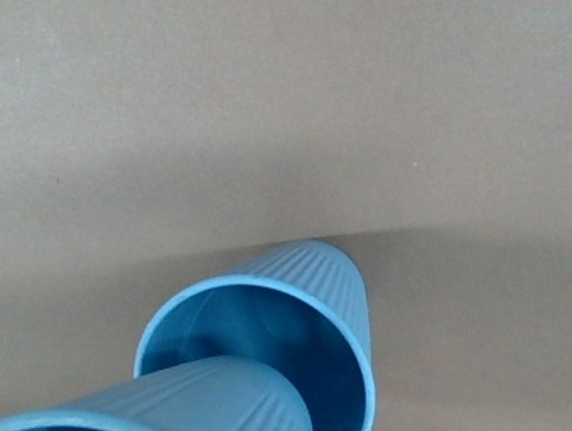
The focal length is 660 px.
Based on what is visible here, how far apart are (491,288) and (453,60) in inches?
4.08

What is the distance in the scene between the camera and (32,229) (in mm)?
343

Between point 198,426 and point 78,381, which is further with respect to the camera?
point 78,381

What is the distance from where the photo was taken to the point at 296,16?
29.1cm

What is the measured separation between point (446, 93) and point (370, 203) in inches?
2.31

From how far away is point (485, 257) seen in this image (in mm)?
295

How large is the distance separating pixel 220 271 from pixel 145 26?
0.12m

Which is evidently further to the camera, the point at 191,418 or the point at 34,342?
the point at 34,342

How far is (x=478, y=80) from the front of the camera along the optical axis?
10.99 inches

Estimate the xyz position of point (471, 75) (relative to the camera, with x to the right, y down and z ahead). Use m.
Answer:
(0.079, -0.059, 0.279)

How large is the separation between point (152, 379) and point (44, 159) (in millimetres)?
194

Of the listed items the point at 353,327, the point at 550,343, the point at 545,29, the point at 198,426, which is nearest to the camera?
the point at 198,426

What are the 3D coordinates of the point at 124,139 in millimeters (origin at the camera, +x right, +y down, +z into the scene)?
(-76, -35, 321)

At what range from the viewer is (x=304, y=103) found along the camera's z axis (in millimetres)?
298

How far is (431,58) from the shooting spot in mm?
282

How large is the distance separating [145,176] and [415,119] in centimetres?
13.1

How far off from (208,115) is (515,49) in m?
0.14

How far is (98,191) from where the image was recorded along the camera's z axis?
330 millimetres

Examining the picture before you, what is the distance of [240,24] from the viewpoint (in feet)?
0.97

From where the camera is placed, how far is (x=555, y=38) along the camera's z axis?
26.9 cm

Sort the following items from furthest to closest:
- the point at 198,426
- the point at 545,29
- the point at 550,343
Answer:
the point at 550,343 > the point at 545,29 > the point at 198,426

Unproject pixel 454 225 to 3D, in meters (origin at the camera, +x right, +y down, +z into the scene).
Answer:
(0.077, 0.005, 0.294)
